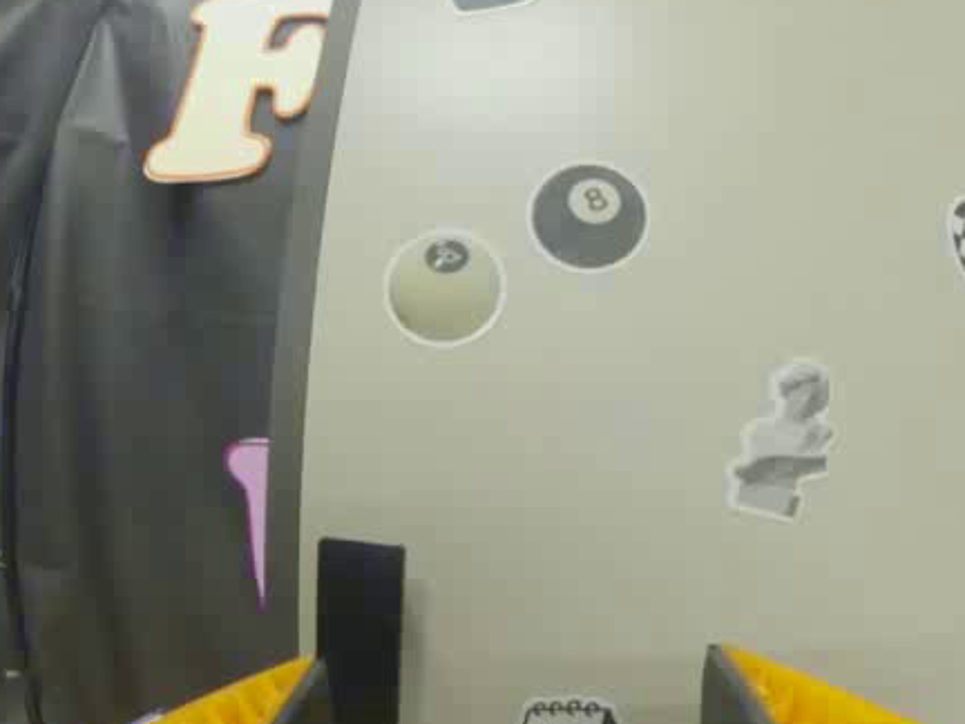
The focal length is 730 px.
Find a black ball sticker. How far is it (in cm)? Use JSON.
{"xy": [590, 204], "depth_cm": 26.5}
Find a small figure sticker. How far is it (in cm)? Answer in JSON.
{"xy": [789, 439], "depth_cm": 24.5}
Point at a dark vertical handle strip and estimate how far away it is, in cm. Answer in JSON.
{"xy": [362, 566], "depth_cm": 24.6}
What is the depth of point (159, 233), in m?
0.761
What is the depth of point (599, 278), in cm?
26.2
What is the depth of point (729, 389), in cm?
25.0
